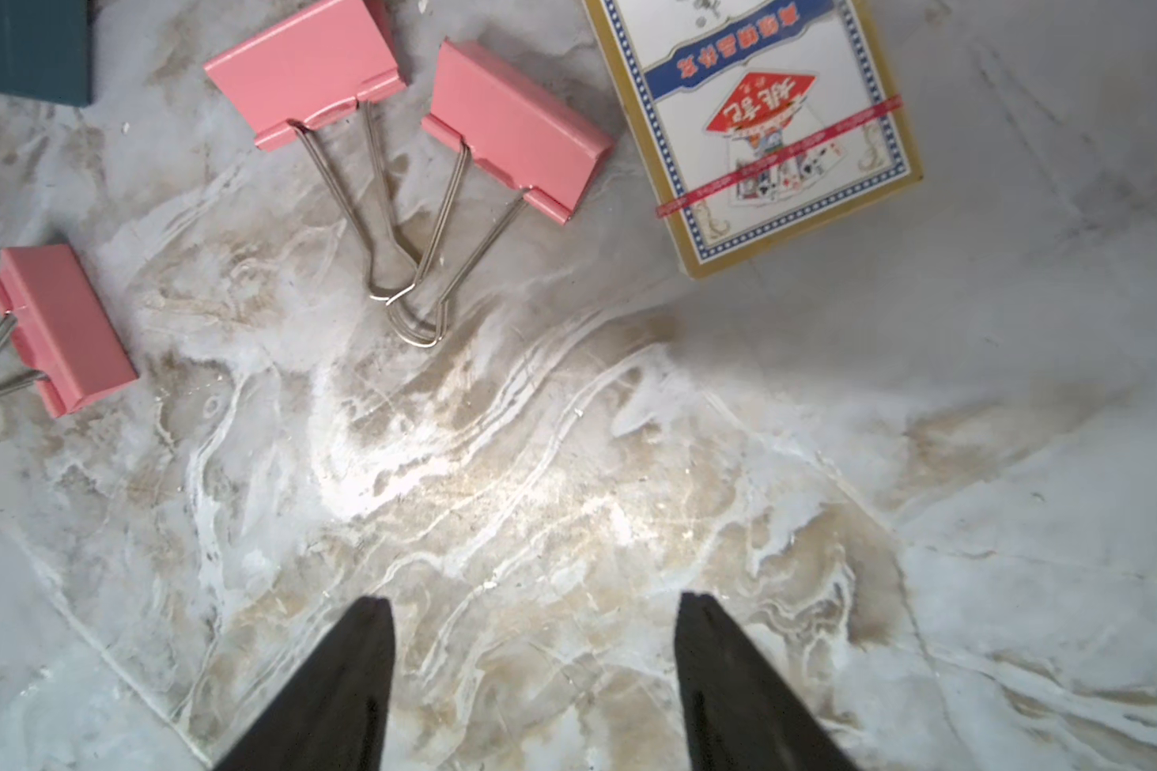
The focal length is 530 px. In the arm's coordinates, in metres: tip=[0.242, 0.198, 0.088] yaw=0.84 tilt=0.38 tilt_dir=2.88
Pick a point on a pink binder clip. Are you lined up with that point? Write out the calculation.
Pink binder clip: pixel (54, 324)
Where the gripper would land: (583, 459)
Offset right in the picture ≈ -0.171 m
Offset up in the picture ≈ 0.038 m
Picture right, in the arm's axes = (cos(yaw), sin(yaw)) = (cos(0.84), sin(0.84)) = (0.667, 0.745)
Picture up, in the arm's axes = (-sin(yaw), cos(yaw)) = (-0.745, 0.667)
Move = offset right × picture right + offset up × picture up = -0.171 × (0.667, 0.745) + 0.038 × (-0.745, 0.667) = (-0.142, -0.102) m
New position = tip + move = (0.242, 0.198) + (-0.142, -0.102) = (0.100, 0.096) m
Distance to move = √((-0.142)² + (-0.102)²) = 0.175 m
Lined up (within 0.02 m)? 0.175 ≥ 0.02, so no
